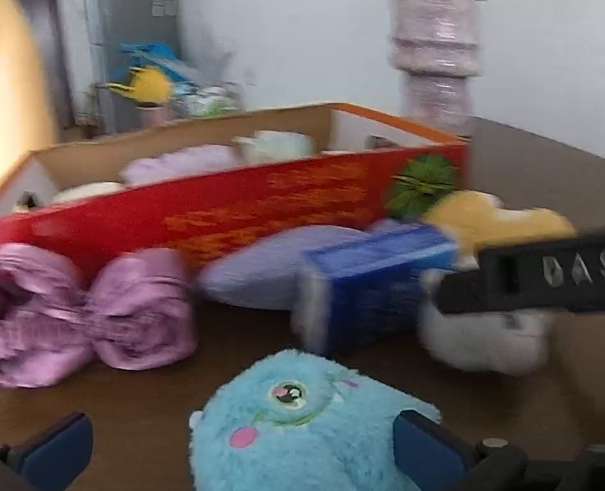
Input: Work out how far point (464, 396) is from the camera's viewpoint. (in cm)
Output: ~19.9 cm
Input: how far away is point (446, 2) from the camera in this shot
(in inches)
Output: ~22.2 in
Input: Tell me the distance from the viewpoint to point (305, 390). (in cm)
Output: ~13.7 cm
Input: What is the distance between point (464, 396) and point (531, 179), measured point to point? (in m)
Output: ~0.368 m
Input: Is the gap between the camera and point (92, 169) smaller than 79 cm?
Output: yes
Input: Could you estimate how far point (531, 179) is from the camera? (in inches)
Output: ~19.1 in
